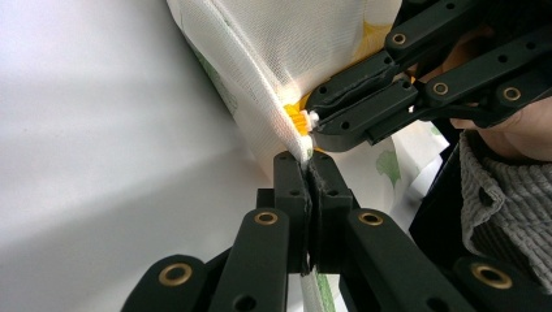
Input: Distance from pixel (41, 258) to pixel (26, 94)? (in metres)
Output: 0.057 m
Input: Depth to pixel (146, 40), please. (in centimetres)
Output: 14.3 cm
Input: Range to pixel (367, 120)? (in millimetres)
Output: 123 mm
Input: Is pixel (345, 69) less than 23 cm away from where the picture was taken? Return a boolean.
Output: true
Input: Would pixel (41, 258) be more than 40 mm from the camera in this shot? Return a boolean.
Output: true
